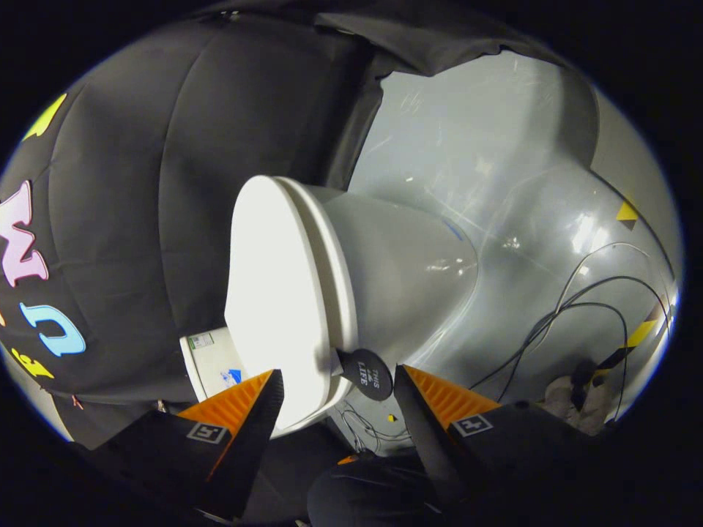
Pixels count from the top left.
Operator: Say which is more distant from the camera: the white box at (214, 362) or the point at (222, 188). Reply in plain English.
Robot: Comparing how far the white box at (214, 362) and the point at (222, 188) are from the camera, the farther is the point at (222, 188).
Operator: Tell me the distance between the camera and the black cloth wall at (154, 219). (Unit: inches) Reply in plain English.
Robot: The black cloth wall at (154, 219) lies at roughly 18.0 inches from the camera.
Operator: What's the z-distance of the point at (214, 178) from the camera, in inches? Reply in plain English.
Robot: The depth of the point at (214, 178) is 19.5 inches.
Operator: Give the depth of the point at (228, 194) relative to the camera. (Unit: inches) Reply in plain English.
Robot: The camera sees the point at (228, 194) at a depth of 21.5 inches.
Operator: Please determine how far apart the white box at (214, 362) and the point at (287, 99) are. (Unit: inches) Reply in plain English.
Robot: As the crow flies, the white box at (214, 362) to the point at (287, 99) is 29.5 inches.
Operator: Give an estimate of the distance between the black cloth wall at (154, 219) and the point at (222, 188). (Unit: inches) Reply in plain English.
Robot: Measured point to point, the black cloth wall at (154, 219) and the point at (222, 188) are 8.3 inches apart.
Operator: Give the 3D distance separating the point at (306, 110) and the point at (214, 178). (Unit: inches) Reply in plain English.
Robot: The 3D distance between the point at (306, 110) and the point at (214, 178) comes to 12.2 inches.
